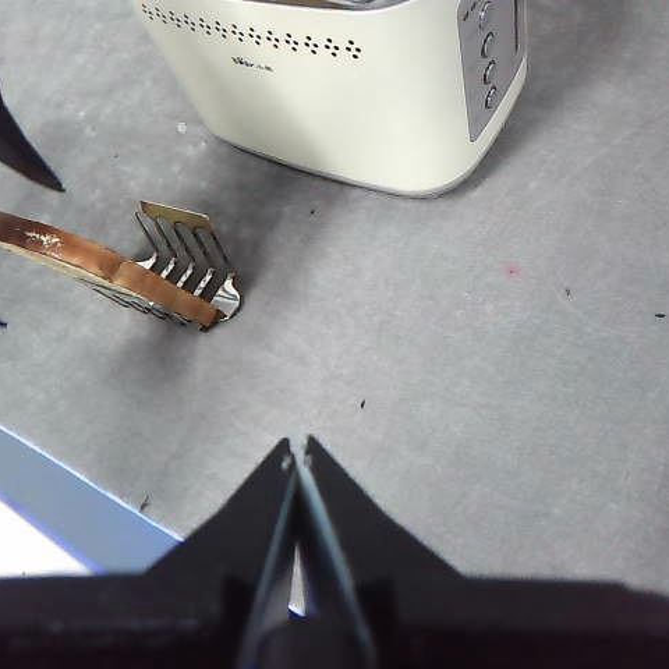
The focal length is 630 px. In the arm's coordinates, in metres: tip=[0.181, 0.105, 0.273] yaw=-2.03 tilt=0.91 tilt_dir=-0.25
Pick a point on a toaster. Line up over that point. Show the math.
Toaster: at (390, 96)
Going straight down, the gripper lands at: (420, 616)
Error right in the picture ≈ 0.017 m (as if seen from straight overhead; perspective puts the point's pixel left of the landing spot)
Error up in the picture ≈ 0.264 m
Picture right, in the arm's axes = (cos(yaw), sin(yaw)) = (cos(-2.03), sin(-2.03)) = (-0.443, -0.896)
Picture up, in the arm's axes = (-sin(yaw), cos(yaw)) = (0.896, -0.443)
Move = error right × picture right + error up × picture up = 0.017 × (-0.443, -0.896) + 0.264 × (0.896, -0.443) = (0.229, -0.132) m
New position = tip + move = (0.181, 0.105) + (0.229, -0.132) = (0.410, -0.027) m
Length of the move = √(0.229² + (-0.132)²) = 0.264 m
Already lined up (within 0.02 m)? 0.264 ≥ 0.02, so no
